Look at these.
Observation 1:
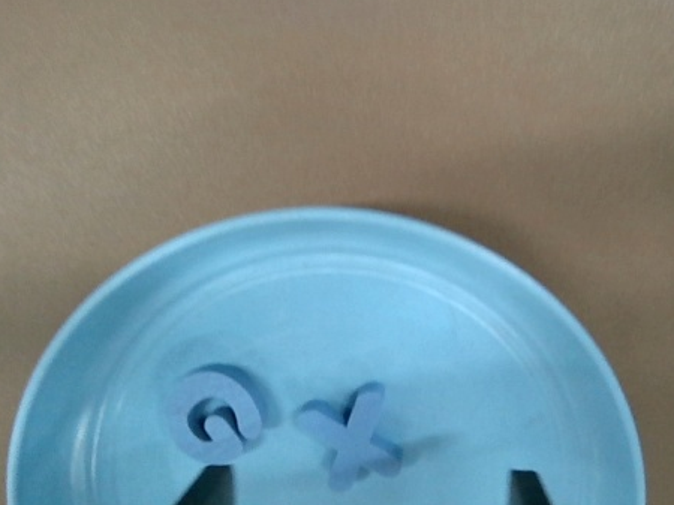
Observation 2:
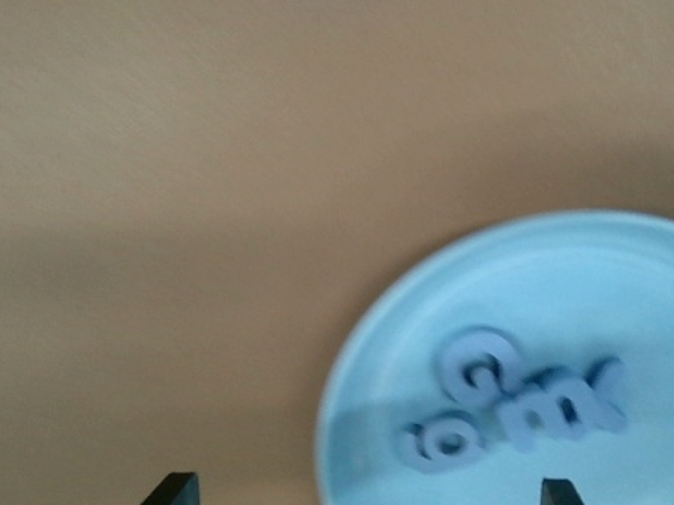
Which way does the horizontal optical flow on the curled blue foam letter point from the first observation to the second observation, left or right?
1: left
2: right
2
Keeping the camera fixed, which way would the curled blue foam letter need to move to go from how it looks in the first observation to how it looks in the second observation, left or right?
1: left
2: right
2
